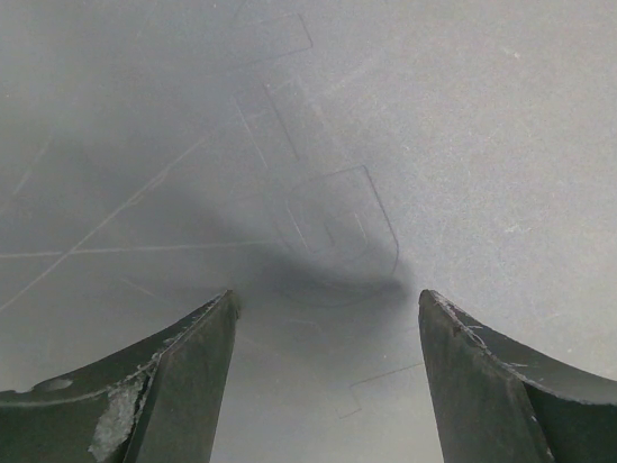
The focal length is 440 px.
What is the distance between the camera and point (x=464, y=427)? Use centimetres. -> 9.8cm.
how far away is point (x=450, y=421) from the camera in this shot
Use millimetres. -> 110mm.
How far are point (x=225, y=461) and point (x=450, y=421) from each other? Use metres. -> 0.103m.
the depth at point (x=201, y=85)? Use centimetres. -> 13.9cm.
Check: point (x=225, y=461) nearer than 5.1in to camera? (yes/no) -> No.
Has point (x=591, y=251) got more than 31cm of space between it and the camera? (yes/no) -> No.
